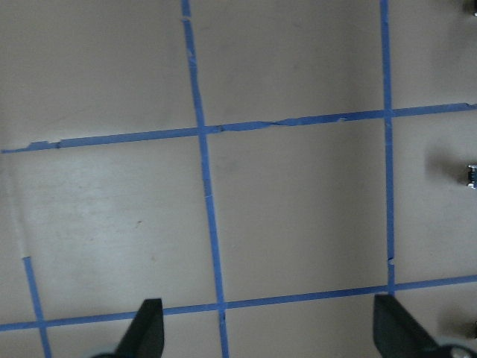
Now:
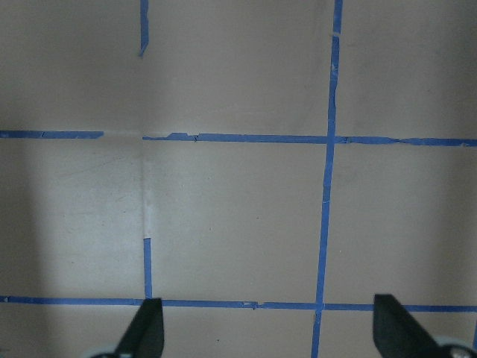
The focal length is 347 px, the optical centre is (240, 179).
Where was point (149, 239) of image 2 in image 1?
[28, 258]
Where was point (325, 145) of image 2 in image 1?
[196, 137]
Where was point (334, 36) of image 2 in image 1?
[184, 21]
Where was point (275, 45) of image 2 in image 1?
[125, 37]
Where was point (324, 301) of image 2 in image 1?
[226, 300]
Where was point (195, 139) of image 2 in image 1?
[58, 147]
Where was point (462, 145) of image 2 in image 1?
[340, 119]
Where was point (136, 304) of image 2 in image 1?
[27, 327]
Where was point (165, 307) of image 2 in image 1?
[59, 327]
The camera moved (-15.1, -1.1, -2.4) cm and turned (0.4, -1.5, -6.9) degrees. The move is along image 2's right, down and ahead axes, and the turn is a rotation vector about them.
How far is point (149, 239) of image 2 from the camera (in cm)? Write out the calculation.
In image 1: (28, 258)
Lens distortion: small
With the camera's turn undone = (28, 258) rotated by (-0.4, 1.5, 6.9) degrees = (32, 234)
Disparity in x = 32 - 149 = -117 px
Pixels from centre = 32 - 240 = -208 px
Depth = (focal length * move right - pixels from centre * move ahead) / disparity = (347 * (-15.1) - (-208) * (-2.4)) / (-117) = (-5239.7 - 499.2) / (-117) = -5738.9 / (-117) = 49.1 cm
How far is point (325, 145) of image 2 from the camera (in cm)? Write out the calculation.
In image 1: (196, 137)
Lens distortion: small
With the camera's turn undone = (196, 137) rotated by (-0.4, 1.5, 6.9) degrees = (210, 135)
Disparity in x = 210 - 325 = -115 px
Pixels from centre = 210 - 240 = -30 px
Depth = (focal length * move right - pixels from centre * move ahead) / disparity = (347 * (-15.1) - (-30) * (-2.4)) / (-115) = (-5239.7 - 72) / (-115) = -5311.7 / (-115) = 46.2 cm
